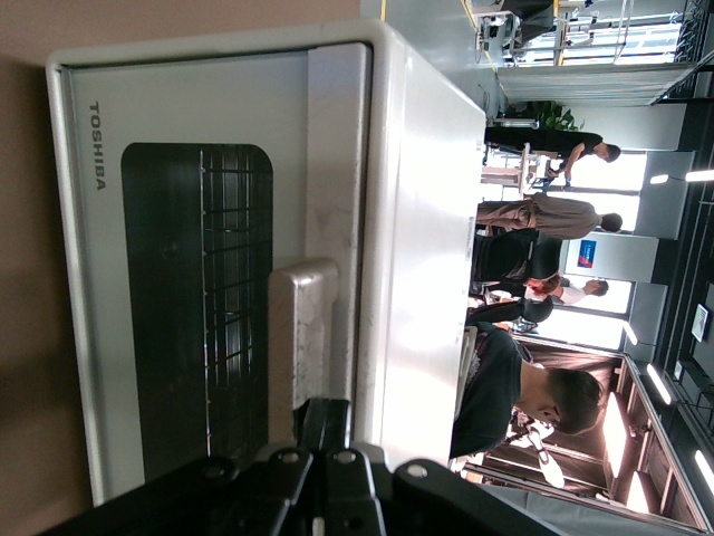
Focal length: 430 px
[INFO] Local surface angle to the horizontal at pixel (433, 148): 1 degree
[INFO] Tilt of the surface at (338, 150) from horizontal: 87 degrees
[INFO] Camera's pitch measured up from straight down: 67 degrees
